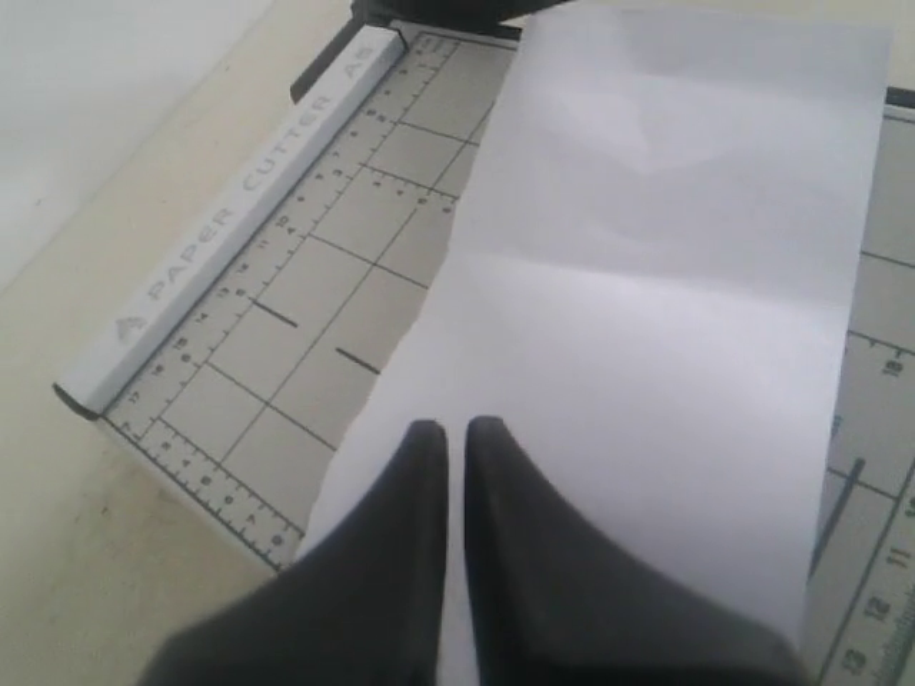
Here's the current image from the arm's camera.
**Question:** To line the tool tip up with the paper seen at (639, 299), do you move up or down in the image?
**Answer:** Shift up, then it points at the paper seen at (639, 299).

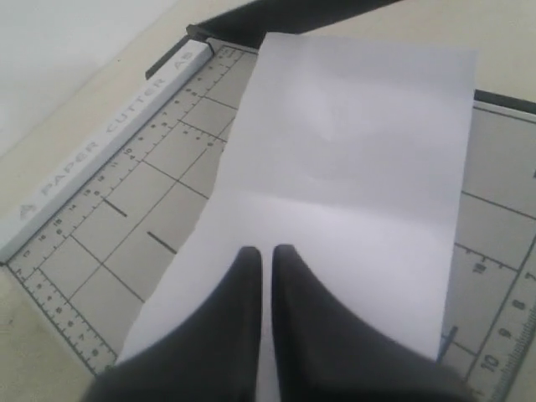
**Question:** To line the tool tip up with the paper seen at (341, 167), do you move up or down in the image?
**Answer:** Shift up, then it points at the paper seen at (341, 167).

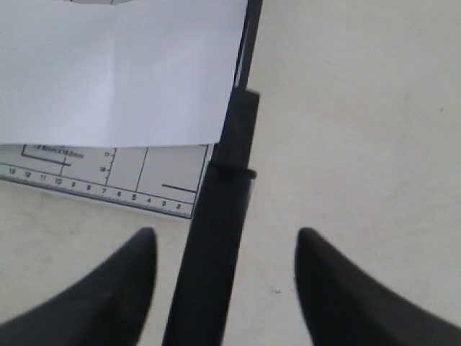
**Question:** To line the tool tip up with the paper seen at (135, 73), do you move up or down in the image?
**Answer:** Shift up, then it points at the paper seen at (135, 73).

